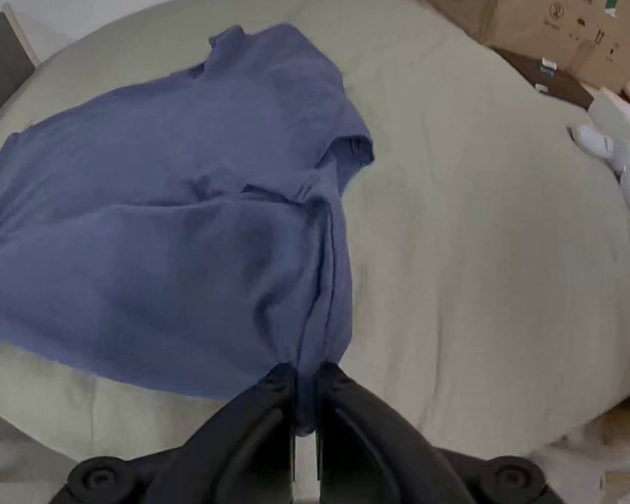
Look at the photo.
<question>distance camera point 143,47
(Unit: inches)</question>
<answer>15.7 in</answer>
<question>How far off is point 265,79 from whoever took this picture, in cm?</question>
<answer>27.7 cm</answer>
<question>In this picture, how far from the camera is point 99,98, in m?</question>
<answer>0.286 m</answer>
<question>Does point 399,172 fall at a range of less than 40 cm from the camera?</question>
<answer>yes</answer>
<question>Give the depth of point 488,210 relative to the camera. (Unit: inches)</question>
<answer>8.2 in</answer>
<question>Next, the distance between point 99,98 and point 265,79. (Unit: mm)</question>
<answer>254 mm</answer>
